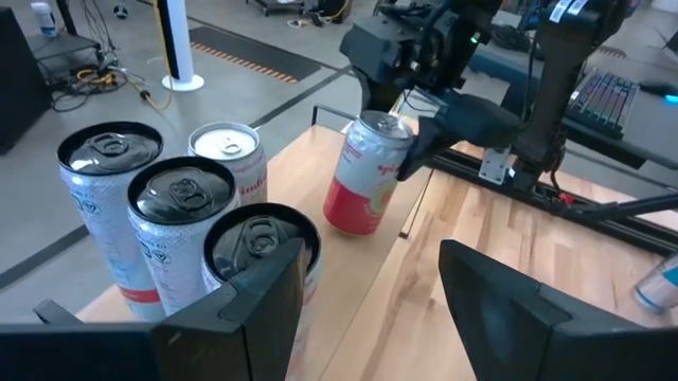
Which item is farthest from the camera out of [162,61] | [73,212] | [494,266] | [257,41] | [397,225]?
[257,41]

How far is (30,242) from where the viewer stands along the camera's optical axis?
144.0 cm

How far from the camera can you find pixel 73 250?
4.713 feet

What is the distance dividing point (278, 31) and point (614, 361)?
421.3cm

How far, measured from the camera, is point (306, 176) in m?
0.45

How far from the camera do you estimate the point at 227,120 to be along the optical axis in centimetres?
234.9

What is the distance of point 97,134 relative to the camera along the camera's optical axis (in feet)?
0.68

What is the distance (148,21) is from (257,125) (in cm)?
224.0

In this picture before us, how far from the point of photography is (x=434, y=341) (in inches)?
18.09

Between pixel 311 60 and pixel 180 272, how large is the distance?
336.8cm

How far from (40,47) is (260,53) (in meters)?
1.64

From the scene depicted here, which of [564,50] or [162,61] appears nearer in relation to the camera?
[564,50]

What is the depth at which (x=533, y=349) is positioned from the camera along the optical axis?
63 mm

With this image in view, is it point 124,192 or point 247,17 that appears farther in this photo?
point 247,17

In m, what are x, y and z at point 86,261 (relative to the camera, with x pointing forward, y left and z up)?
(1.406, 1.057, -0.280)

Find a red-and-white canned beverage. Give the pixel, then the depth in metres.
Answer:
(364, 174), 0.318 metres

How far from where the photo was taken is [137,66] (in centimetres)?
277.7

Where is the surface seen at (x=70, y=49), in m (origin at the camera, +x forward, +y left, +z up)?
(2.545, 2.034, 1.088)
